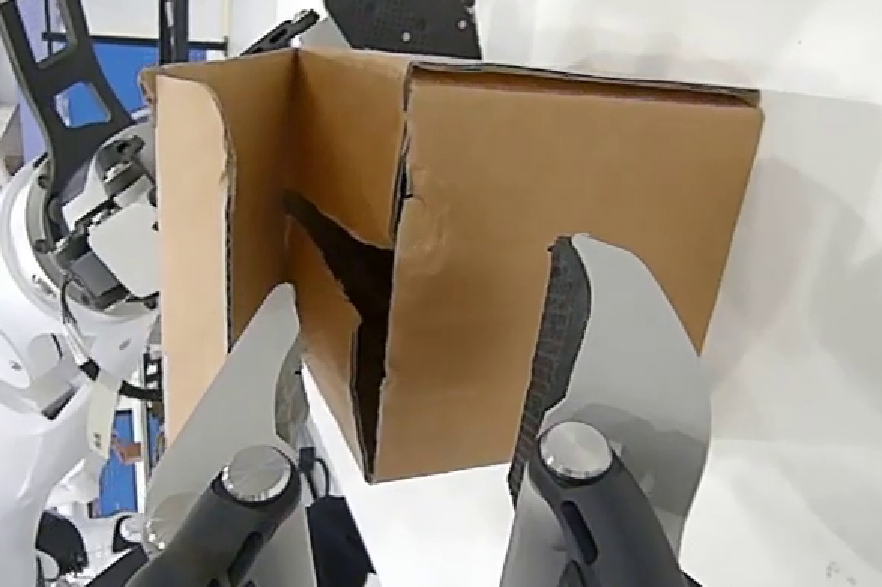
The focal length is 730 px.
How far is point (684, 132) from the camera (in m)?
0.140
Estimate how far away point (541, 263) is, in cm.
13.5
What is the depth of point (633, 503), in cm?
8.1
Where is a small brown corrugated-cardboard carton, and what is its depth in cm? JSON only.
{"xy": [401, 189], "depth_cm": 12.2}
